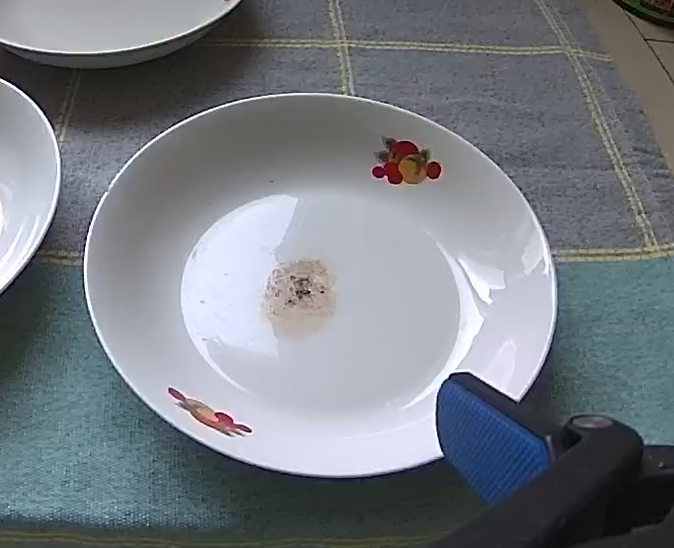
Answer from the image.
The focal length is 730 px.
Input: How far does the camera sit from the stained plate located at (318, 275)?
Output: approximately 30.3 cm
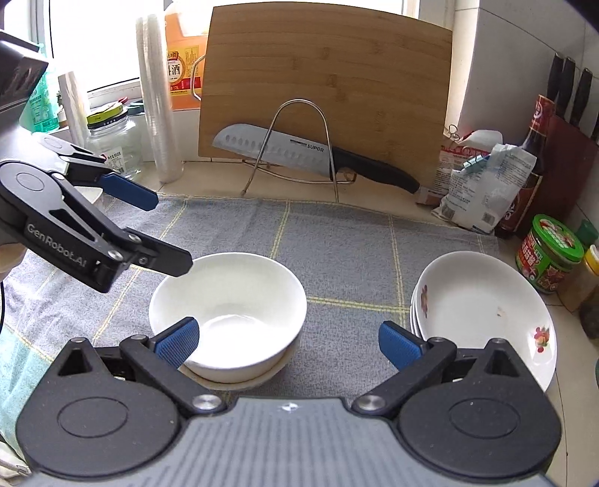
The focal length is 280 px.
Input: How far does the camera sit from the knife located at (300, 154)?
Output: approximately 36.2 cm
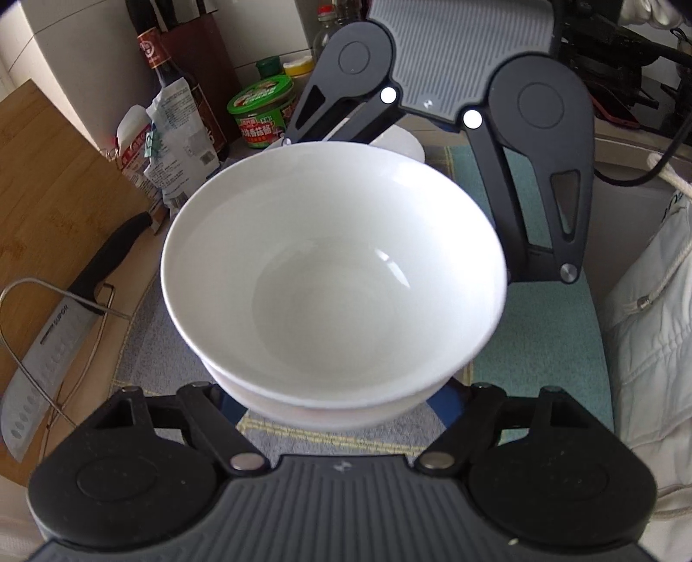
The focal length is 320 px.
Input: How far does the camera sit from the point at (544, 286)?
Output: approximately 23.0 cm
